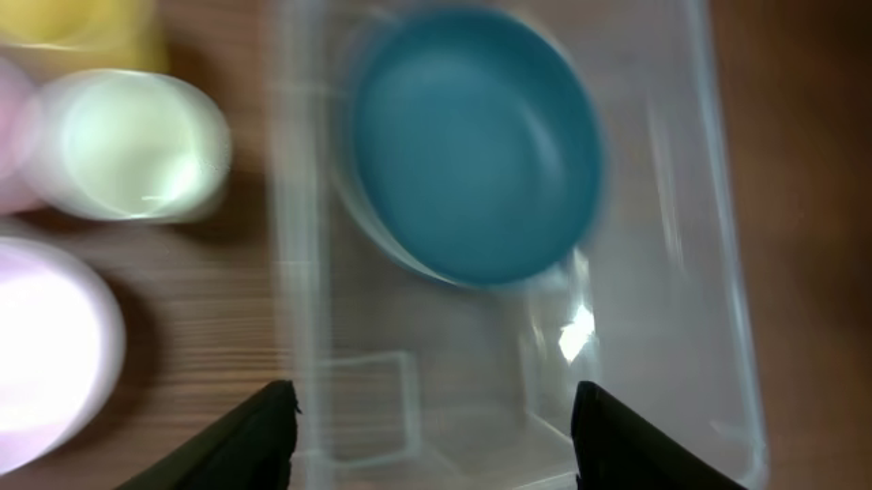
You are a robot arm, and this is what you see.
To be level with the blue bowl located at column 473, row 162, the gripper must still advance 0.28 metres.
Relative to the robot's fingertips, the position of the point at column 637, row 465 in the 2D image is lower.
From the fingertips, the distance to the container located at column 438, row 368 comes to 0.26 metres.
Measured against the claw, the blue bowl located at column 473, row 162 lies right.
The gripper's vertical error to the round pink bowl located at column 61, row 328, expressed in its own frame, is 0.09 metres down.
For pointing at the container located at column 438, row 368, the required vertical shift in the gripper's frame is down.
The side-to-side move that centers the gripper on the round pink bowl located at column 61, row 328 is 0.23 metres left.
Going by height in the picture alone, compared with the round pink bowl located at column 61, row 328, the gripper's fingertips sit lower.
